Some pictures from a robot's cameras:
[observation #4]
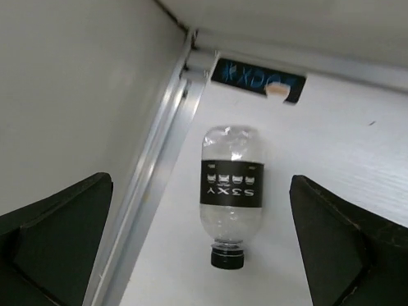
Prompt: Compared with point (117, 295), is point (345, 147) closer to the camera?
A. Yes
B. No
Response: A

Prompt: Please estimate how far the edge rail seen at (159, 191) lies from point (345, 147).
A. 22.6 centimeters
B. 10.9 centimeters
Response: A

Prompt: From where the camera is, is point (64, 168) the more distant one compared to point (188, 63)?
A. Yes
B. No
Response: B

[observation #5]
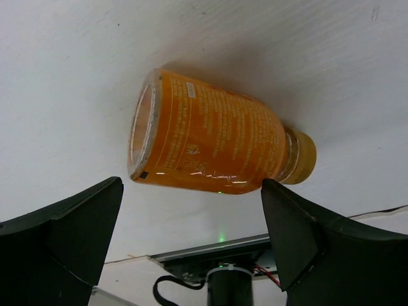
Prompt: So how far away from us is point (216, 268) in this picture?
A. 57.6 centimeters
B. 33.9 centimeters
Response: B

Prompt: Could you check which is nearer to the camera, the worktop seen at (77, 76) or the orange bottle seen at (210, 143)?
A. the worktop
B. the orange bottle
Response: B

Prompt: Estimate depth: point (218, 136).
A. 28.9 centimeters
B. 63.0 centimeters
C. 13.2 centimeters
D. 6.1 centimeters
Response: C

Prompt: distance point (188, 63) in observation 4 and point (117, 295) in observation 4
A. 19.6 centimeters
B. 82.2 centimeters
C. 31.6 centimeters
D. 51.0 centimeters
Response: C

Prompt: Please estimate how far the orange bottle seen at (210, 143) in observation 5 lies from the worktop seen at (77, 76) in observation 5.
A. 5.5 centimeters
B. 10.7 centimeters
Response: B

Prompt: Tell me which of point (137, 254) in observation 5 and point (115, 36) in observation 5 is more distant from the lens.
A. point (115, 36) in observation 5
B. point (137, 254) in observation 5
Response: B

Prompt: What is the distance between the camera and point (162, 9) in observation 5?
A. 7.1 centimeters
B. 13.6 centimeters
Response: B

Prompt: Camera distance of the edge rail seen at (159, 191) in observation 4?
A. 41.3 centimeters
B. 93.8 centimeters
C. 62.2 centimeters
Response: A

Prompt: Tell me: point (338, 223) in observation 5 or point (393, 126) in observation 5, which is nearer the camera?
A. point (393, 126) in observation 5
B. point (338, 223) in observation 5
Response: B

